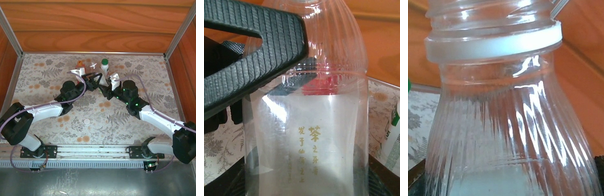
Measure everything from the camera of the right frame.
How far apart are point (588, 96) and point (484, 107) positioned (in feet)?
2.058

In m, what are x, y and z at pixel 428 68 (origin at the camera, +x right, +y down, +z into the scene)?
(-0.208, -0.079, 0.658)

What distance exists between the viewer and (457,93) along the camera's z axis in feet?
0.274

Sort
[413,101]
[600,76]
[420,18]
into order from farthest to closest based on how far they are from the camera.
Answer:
[600,76], [413,101], [420,18]

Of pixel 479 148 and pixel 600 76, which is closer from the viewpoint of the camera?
pixel 479 148

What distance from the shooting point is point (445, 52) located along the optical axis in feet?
0.259

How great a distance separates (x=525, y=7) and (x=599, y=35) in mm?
653

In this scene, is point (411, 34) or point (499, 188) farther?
point (411, 34)

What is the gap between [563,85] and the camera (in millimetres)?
704

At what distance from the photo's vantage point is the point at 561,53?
717 mm

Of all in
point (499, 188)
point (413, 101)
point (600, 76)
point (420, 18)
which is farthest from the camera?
point (600, 76)

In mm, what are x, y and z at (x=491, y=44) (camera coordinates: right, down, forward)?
(-4, -17, 74)

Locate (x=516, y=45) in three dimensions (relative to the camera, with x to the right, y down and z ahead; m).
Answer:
(0.003, -0.016, 0.075)

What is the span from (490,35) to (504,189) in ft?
0.151

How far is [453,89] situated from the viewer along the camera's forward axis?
8.5cm

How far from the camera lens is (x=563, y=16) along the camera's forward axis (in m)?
0.725

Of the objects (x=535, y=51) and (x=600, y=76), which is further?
(x=600, y=76)

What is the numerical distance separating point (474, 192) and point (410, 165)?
0.400m

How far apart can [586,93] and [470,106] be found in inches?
24.81

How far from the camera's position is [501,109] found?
0.078 m

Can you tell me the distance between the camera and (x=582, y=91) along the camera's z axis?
26.45 inches

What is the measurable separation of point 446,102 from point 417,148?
42.1 centimetres

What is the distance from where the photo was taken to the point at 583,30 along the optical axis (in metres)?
0.685
